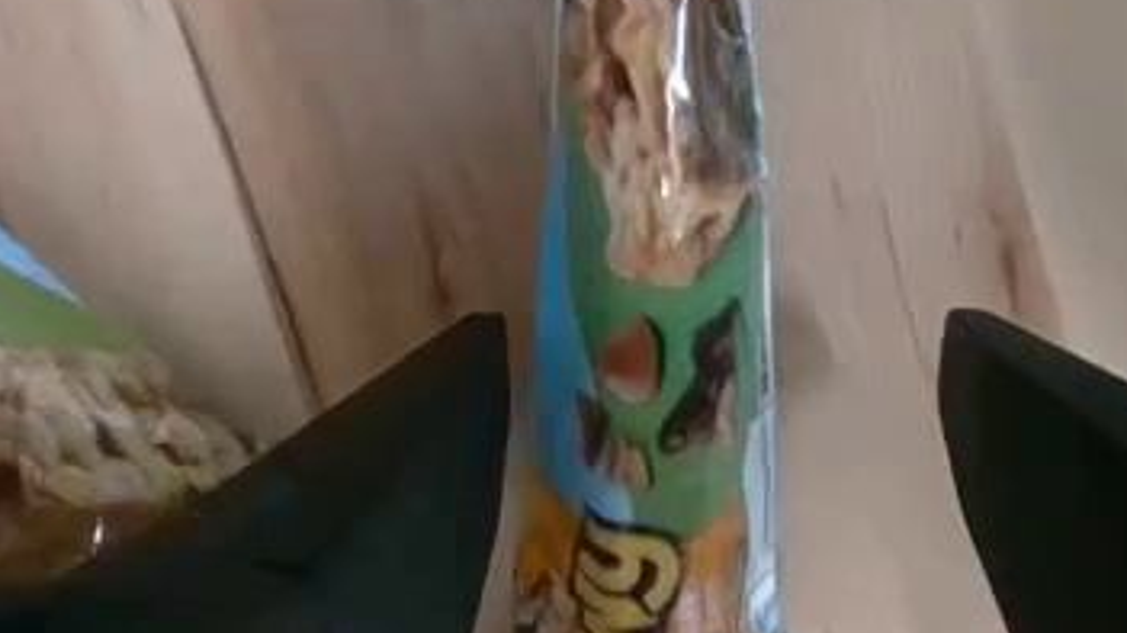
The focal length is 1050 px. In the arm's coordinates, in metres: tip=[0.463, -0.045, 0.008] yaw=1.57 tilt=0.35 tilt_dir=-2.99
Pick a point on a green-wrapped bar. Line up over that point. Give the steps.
Green-wrapped bar: pixel (659, 204)
Where the gripper would land: (729, 347)
Gap right in the picture: about -0.007 m
Gap up in the picture: about 0.015 m
Picture right, in the arm's axes = (cos(yaw), sin(yaw)) = (cos(1.57), sin(1.57)) = (0.001, 1.000)
Picture up, in the arm's axes = (-sin(yaw), cos(yaw)) = (-1.000, 0.001)
Move = gap right * picture right + gap up * picture up = -0.007 * (0.001, 1.000) + 0.015 * (-1.000, 0.001) = (-0.015, -0.007) m
Target = tip + move = (0.463, -0.045) + (-0.015, -0.007) = (0.448, -0.052) m
Length of the move = sqrt((-0.015)^2 + (-0.007)^2) = 0.017 m
Lined up before the move (within 0.02 m)? 0.017 < 0.02, so yes
